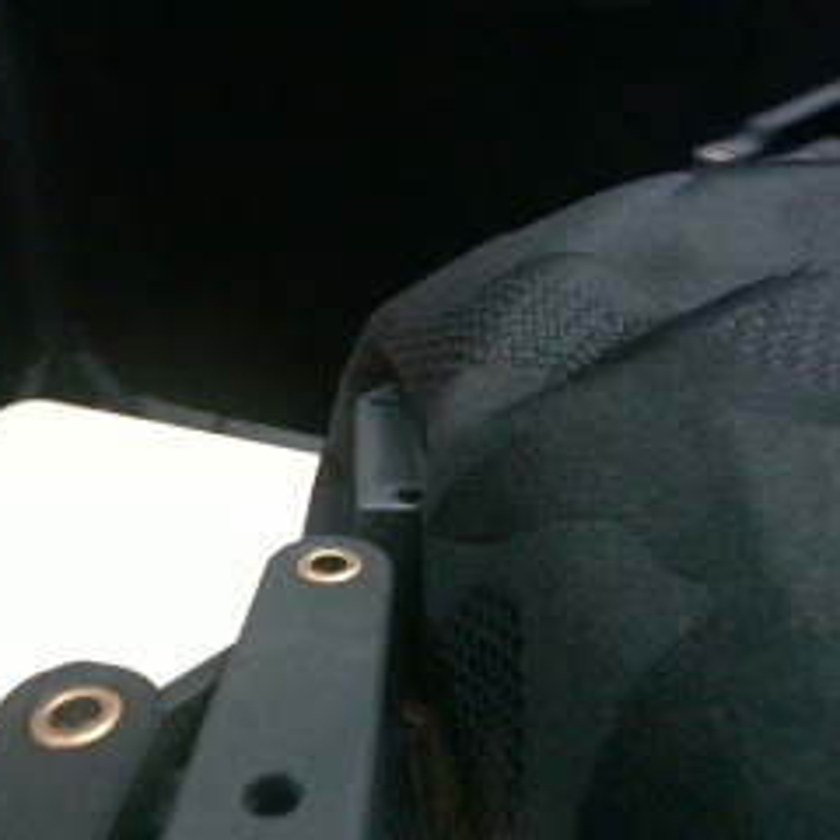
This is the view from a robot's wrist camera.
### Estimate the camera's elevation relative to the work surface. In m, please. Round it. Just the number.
0.29

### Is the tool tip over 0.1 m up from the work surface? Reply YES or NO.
YES

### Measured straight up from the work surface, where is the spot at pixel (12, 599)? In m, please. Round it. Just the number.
0.00

